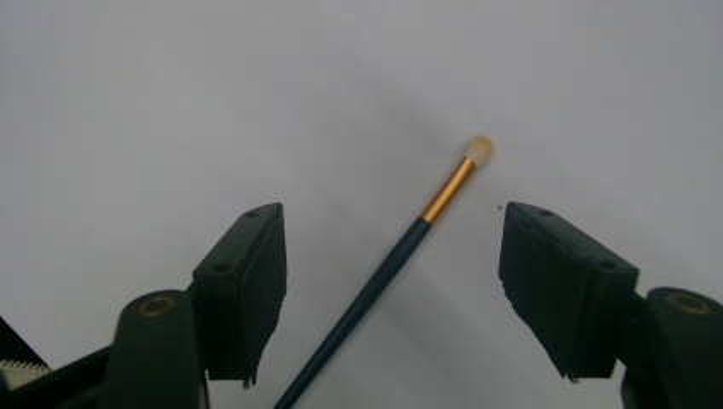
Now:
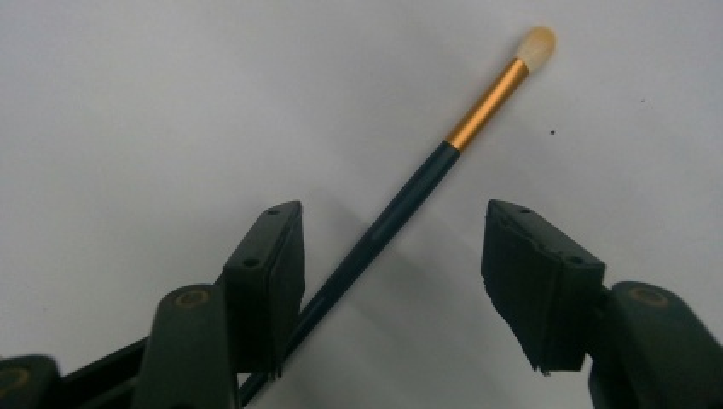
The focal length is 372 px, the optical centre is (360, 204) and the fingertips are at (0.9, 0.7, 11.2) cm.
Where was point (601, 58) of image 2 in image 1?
[528, 155]
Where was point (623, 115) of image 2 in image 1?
[550, 193]
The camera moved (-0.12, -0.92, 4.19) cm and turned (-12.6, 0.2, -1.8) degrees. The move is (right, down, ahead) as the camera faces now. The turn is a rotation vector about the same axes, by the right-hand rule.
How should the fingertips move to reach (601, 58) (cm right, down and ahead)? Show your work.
Same point in image 1: (528, 155)
Lens distortion: small
Without the rotation = (528, 155) rotated by (12.6, -0.2, 1.8) degrees = (538, 74)
Parallax in x = 538 − 601 = -63 px
Pixels from centre = 538 − 360 = 178 px
Depth = (focal length × move right − pixels from centre × move ahead) / parallax = (372 × (-0.12) − 178 × 4.19) / (-63) = (-44.64 − 745.82) / (-63) = -790.46 / (-63) = 12.5 cm
Right of the camera = (x − centre x) × depth / focal length = (601 − 360) × 12.5 / 372 = 8.1 cm
Down from the camera = (y − centre y) × depth / focal length = (58 − 204) × 12.5 / 372 = -4.9 cm
From the fingertips = (right, down, depth) − fingertips = (8.1, -4.9, 12.5) − (0.9, 0.7, 11.2) = (7.2, -5.6, 1.3) cm
Between the fingers? no
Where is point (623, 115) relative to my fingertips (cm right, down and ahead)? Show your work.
Same point in image 1: (550, 193)
Lens distortion: small
Without the rotation = (550, 193) rotated by (12.6, -0.2, 1.8) degrees = (556, 116)
Parallax in x = 556 − 623 = -67 px
Pixels from centre = 556 − 360 = 196 px
Depth = (focal length × move right − pixels from centre × move ahead) / parallax = (372 × (-0.12) − 196 × 4.19) / (-67) = (-44.64 − 821.24) / (-67) = -865.88 / (-67) = 12.9 cm
Right of the camera = (x − centre x) × depth / focal length = (623 − 360) × 12.9 / 372 = 9.1 cm
Down from the camera = (y − centre y) × depth / focal length = (115 − 204) × 12.9 / 372 = -3.1 cm
From the fingertips = (right, down, depth) − fingertips = (9.1, -3.1, 12.9) − (0.9, 0.7, 11.2) = (8.2, -3.8, 1.7) cm
Between the fingers? no
